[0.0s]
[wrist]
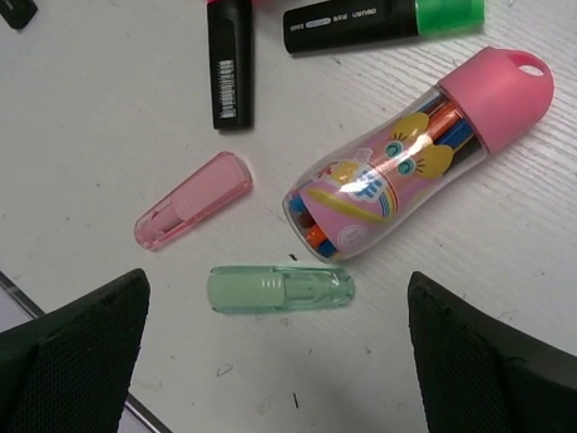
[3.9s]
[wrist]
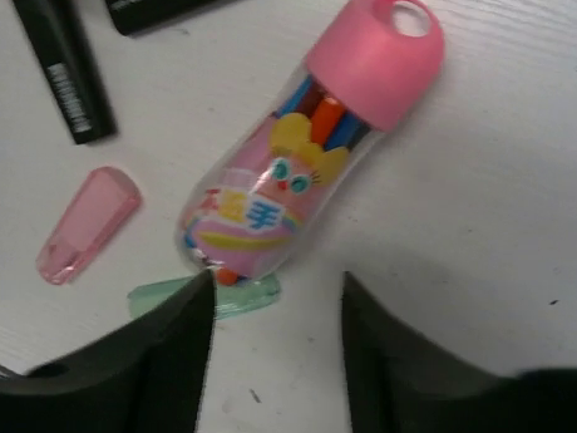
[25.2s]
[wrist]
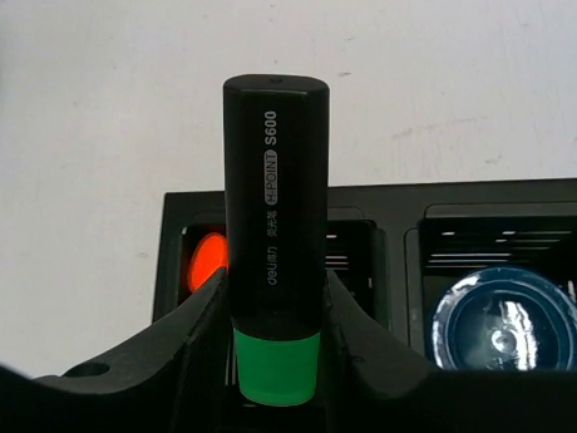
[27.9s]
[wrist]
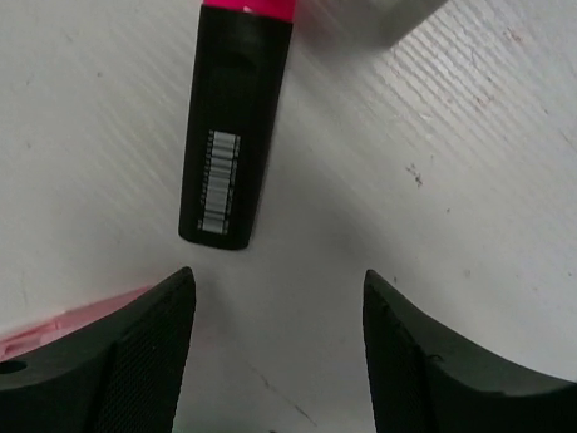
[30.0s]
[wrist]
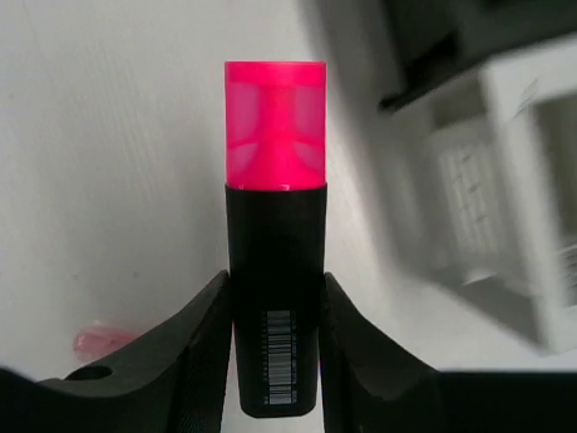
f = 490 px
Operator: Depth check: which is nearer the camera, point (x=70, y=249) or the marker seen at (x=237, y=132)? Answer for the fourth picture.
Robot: The marker seen at (x=237, y=132), I think.
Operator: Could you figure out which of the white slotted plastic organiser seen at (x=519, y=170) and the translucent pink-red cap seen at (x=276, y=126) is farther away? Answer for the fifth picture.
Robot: The white slotted plastic organiser lies farther out.
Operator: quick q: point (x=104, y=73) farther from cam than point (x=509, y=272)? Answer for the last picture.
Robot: Yes.
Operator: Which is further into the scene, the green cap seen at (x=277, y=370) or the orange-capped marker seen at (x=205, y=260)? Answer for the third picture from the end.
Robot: It would be the orange-capped marker.
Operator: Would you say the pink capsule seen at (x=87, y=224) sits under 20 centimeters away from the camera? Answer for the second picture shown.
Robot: No.
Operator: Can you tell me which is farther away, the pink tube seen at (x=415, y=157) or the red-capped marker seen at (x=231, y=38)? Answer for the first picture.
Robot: The red-capped marker sits farther back.
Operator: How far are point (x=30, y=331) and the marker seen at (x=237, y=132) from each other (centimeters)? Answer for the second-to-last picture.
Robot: It comes to 11.3 centimeters.
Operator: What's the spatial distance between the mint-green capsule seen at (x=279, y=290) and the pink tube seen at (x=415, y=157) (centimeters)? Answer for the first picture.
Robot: About 10.7 centimeters, straight-line.
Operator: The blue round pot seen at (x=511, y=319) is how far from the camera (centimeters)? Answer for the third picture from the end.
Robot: That's 19.3 centimeters.
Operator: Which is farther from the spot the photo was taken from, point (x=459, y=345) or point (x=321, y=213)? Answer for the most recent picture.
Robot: Point (x=459, y=345) is deeper.
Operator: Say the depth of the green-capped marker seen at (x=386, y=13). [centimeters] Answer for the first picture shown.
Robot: The camera is 25.0 centimeters from the green-capped marker seen at (x=386, y=13).
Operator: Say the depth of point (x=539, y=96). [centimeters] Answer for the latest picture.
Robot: 16.5 centimeters, roughly.
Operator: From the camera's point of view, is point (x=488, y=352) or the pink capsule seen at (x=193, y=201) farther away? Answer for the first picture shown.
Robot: The pink capsule seen at (x=193, y=201) is further.
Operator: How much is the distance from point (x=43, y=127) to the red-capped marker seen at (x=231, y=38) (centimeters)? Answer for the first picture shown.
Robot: They're about 16.1 centimeters apart.
